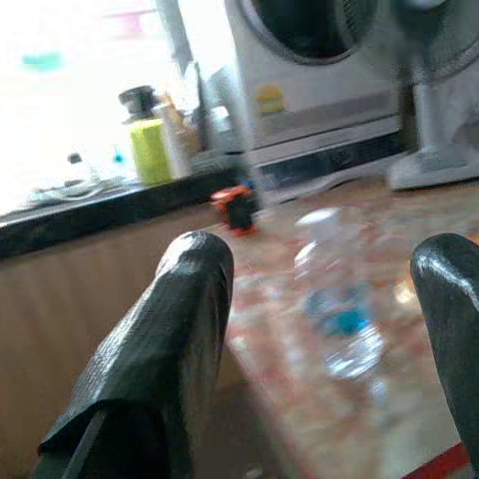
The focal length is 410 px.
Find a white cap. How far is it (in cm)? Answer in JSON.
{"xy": [324, 224], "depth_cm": 30.0}
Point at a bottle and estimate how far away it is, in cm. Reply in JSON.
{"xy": [337, 309], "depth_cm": 30.7}
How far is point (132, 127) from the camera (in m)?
1.277
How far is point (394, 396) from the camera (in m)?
0.300
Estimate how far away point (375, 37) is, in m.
0.869
